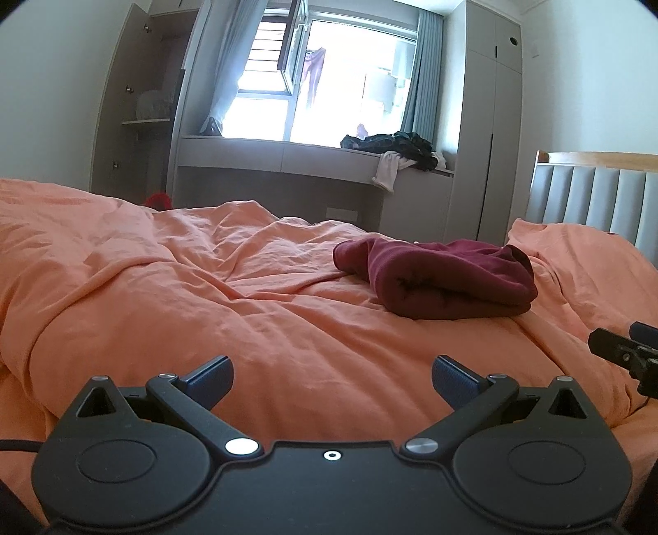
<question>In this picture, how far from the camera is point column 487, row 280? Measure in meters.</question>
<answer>0.288 m</answer>
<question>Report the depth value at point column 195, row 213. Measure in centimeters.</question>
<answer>78.6 cm</answer>
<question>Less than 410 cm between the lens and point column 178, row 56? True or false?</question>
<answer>True</answer>
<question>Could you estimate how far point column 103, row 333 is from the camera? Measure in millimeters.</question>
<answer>175 mm</answer>
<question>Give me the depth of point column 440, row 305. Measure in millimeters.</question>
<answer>288 mm</answer>
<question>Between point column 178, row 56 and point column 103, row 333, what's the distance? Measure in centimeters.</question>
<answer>284.3 cm</answer>
